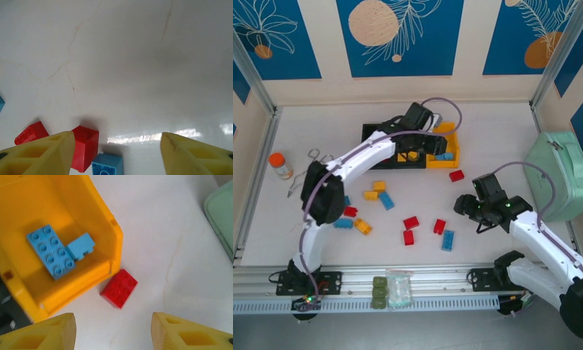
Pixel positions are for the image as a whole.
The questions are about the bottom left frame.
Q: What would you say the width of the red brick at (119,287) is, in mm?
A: Around 34 millimetres
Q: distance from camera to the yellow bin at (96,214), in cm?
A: Around 20.5 centimetres
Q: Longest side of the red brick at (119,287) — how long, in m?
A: Around 0.048 metres
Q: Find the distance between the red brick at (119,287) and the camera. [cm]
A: Around 24.8 centimetres
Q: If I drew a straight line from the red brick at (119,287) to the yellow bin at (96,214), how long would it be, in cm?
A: Around 10.5 centimetres
